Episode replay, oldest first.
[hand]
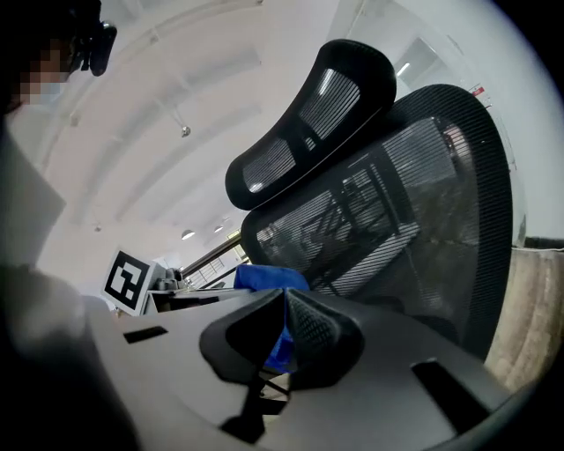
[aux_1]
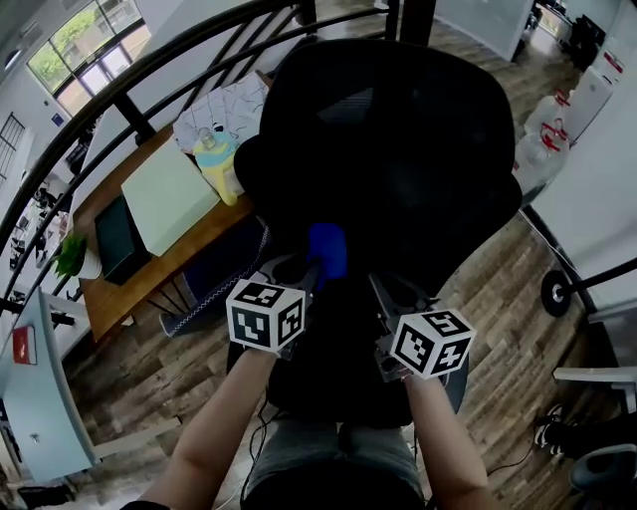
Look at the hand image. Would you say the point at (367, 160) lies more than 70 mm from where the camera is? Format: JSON {"value": true}
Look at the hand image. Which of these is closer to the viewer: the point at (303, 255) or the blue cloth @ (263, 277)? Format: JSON {"value": "blue cloth @ (263, 277)"}
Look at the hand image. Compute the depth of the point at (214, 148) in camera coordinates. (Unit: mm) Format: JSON {"value_mm": 3175}
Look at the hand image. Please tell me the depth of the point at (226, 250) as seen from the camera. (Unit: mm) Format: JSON {"value_mm": 1044}
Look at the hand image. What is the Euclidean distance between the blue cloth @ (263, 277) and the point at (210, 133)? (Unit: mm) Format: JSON {"value_mm": 3916}
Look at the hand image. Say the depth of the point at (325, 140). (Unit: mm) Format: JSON {"value_mm": 176}
